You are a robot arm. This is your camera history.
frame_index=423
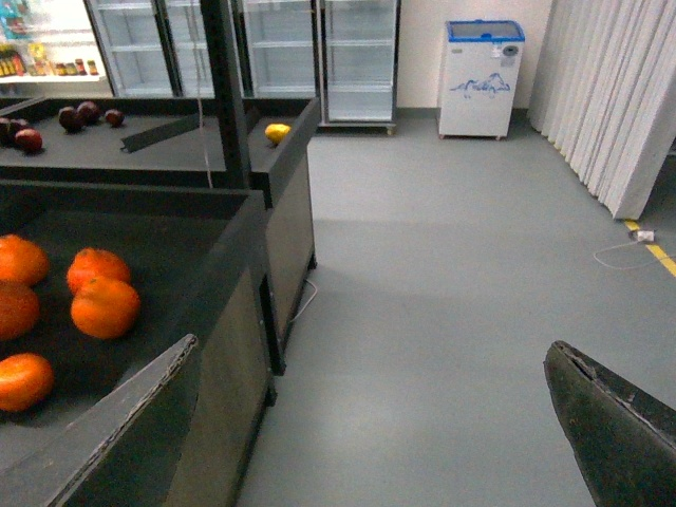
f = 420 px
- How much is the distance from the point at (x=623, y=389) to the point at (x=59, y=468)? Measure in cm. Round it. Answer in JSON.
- {"value_cm": 10}
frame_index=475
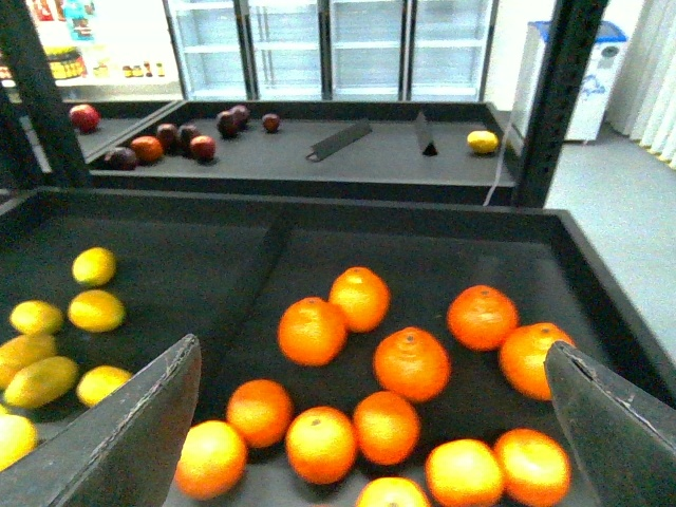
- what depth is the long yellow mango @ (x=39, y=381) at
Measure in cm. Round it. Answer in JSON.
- {"value_cm": 54}
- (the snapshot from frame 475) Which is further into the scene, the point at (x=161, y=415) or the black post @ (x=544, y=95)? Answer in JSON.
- {"value": "black post @ (x=544, y=95)"}
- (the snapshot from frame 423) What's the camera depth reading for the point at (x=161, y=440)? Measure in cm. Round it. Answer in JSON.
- {"value_cm": 8}
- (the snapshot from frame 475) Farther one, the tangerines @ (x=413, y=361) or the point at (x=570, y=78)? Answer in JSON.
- {"value": "point at (x=570, y=78)"}
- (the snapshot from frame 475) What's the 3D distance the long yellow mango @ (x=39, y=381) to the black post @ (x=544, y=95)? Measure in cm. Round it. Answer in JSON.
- {"value_cm": 92}
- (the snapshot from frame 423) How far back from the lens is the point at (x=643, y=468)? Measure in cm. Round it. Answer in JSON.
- {"value_cm": 7}
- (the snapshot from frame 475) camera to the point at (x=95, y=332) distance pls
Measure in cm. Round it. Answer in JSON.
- {"value_cm": 68}
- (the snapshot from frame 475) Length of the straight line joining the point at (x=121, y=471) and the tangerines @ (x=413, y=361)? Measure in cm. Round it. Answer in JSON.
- {"value_cm": 48}
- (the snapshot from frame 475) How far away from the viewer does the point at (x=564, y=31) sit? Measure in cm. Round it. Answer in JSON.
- {"value_cm": 69}
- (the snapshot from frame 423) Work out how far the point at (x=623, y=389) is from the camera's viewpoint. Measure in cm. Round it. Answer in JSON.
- {"value_cm": 8}
